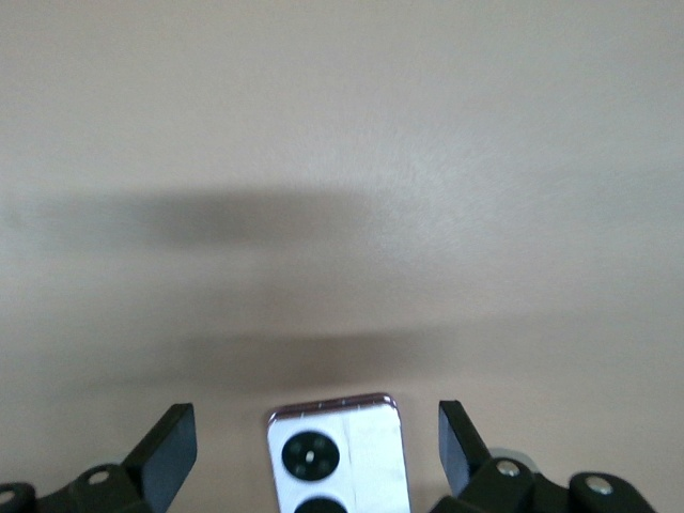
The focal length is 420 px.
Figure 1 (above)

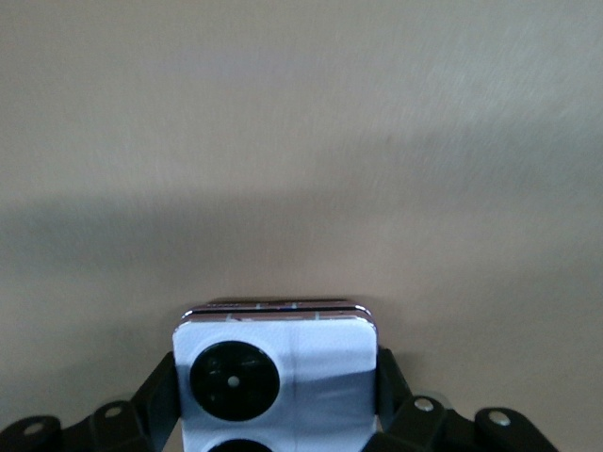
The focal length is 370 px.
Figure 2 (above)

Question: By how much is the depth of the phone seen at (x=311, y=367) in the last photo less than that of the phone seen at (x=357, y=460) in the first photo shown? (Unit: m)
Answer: 0.105

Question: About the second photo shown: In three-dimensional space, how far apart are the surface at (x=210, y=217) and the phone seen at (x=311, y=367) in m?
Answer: 0.066

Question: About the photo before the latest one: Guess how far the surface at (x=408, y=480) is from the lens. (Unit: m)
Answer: 0.240

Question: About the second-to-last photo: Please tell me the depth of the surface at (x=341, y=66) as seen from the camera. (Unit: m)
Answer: 0.215

